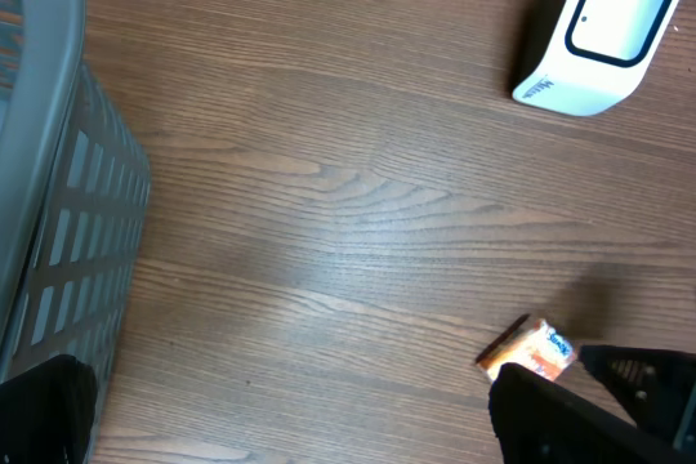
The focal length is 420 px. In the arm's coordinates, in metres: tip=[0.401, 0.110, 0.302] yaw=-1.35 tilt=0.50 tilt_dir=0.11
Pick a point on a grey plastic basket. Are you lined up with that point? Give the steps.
Grey plastic basket: pixel (12, 165)
Going straight down, the gripper lands at: (267, 282)
Error right in the picture ≈ -0.075 m
Error up in the picture ≈ 0.054 m
Picture right, in the arm's axes = (cos(yaw), sin(yaw)) = (cos(-1.35), sin(-1.35)) = (0.219, -0.976)
Picture up, in the arm's axes = (-sin(yaw), cos(yaw)) = (0.976, 0.219)
Move = error right * picture right + error up * picture up = -0.075 * (0.219, -0.976) + 0.054 * (0.976, 0.219) = (0.036, 0.085) m
Goal = tip + move = (0.401, 0.110) + (0.036, 0.085) = (0.437, 0.195) m
Distance to move = sqrt(0.036^2 + 0.085^2) = 0.092 m
Lined up (within 0.02 m)? 0.092 >= 0.02, so no
